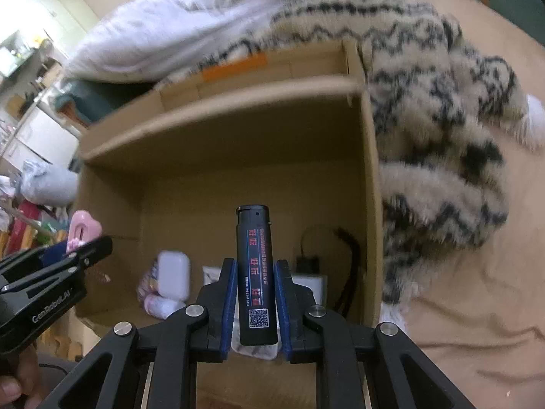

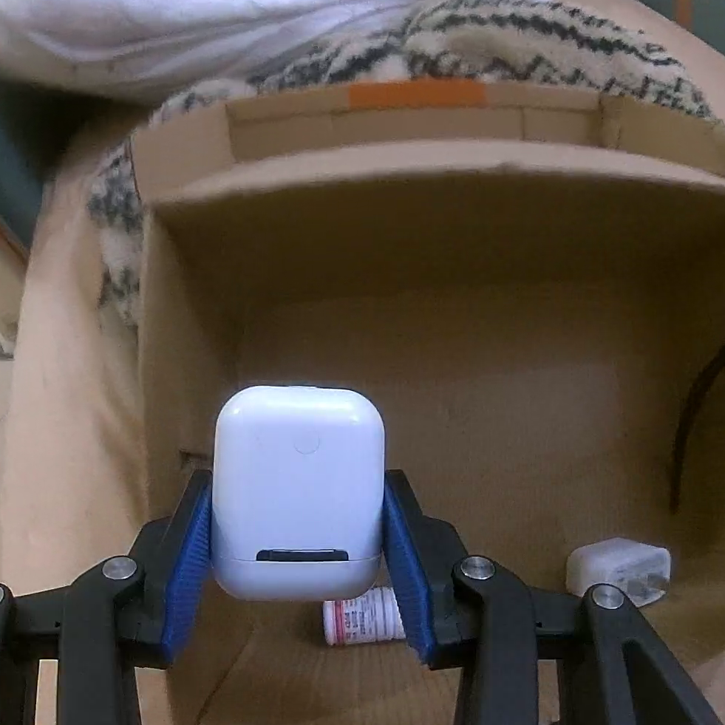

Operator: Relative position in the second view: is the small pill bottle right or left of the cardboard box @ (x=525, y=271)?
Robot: Left.
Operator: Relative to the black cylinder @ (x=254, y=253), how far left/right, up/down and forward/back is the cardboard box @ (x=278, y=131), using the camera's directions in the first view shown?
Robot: Right 1.6 centimeters; up 7.7 centimeters; forward 4.9 centimeters.
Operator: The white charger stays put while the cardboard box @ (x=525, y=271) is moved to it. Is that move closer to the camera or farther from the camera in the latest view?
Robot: Closer.
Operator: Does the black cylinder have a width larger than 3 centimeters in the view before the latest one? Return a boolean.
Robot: False
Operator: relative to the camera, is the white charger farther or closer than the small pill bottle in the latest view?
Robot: Closer.
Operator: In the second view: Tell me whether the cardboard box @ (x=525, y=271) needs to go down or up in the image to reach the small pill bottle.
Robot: Down.
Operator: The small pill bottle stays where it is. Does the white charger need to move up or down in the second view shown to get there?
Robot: Down.
